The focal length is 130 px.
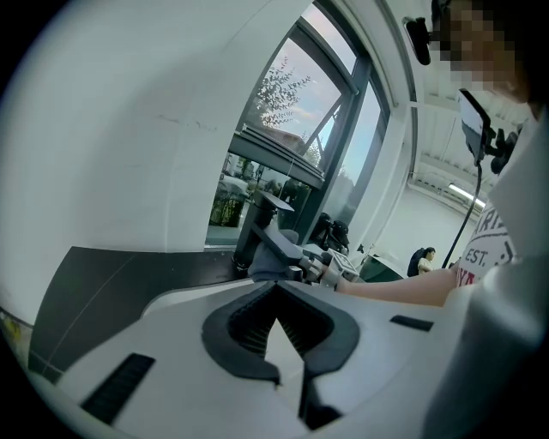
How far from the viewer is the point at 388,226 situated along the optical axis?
2.842m

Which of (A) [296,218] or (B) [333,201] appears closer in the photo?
(A) [296,218]

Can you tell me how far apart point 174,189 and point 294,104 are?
2.489 ft

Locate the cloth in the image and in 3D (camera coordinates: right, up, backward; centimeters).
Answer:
[270, 258], at (-0.7, -7.0, -22.0)

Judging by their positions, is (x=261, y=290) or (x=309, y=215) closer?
(x=261, y=290)

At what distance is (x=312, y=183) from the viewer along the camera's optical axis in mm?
866

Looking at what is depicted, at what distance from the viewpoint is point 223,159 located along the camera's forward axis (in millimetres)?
251

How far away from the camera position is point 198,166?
0.748 ft

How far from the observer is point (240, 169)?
0.656 meters

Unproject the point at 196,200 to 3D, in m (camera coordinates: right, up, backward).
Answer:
(-0.170, 0.040, -0.253)

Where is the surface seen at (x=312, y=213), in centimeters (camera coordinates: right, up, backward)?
(29.7, 4.4, -98.8)

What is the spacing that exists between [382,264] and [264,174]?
153.5 cm

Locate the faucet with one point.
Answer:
(256, 225)

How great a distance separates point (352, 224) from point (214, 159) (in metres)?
1.698

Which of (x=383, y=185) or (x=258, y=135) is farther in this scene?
(x=383, y=185)

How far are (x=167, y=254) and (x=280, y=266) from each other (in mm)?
243

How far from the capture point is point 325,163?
0.875 metres

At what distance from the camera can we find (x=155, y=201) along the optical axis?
8.00 inches

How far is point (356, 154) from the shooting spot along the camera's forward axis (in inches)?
47.75
